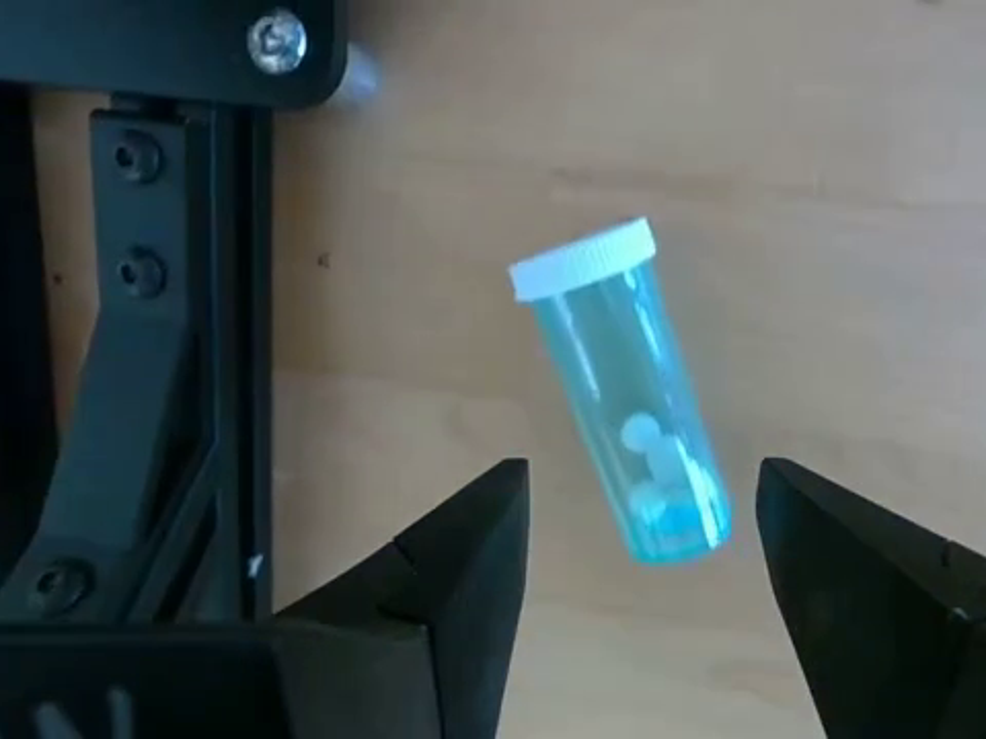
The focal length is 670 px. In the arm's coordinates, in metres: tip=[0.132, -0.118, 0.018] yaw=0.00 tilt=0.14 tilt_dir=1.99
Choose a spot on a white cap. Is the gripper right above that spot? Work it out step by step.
White cap: at (611, 253)
Going straight down, the gripper lands at: (631, 447)
Offset right in the picture ≈ -0.004 m
Offset up in the picture ≈ 0.038 m
Picture right, in the arm's axes = (cos(yaw), sin(yaw)) = (cos(0.00), sin(0.00)) = (1.000, 0.000)
Picture up, in the arm's axes = (-sin(yaw), cos(yaw)) = (0.000, 1.000)
Move = offset right × picture right + offset up × picture up = -0.004 × (1.000, 0.000) + 0.038 × (0.000, 1.000) = (-0.004, 0.038) m
Target = tip + move = (0.132, -0.118) + (-0.004, 0.038) = (0.128, -0.080) m
Length of the move = √((-0.004)² + 0.038²) = 0.038 m
Lined up (within 0.02 m)? 0.038 ≥ 0.02, so no
